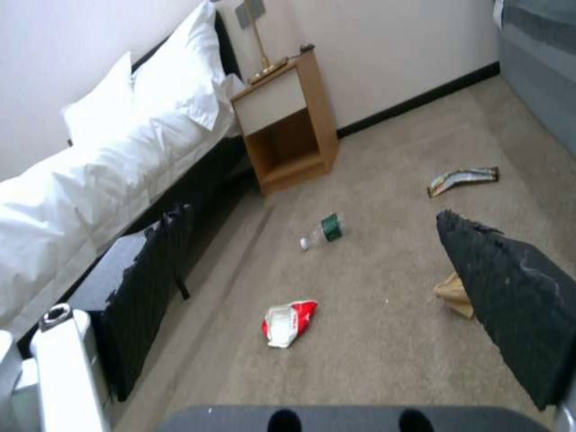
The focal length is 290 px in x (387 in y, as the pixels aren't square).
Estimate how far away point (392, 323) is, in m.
0.68
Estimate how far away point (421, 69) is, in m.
1.54
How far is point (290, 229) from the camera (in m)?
1.25
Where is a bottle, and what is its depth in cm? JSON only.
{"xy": [330, 228], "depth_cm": 101.4}
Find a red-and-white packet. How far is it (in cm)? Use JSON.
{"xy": [287, 321], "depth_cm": 78.8}
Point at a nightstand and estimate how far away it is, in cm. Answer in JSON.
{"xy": [282, 113], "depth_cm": 144.9}
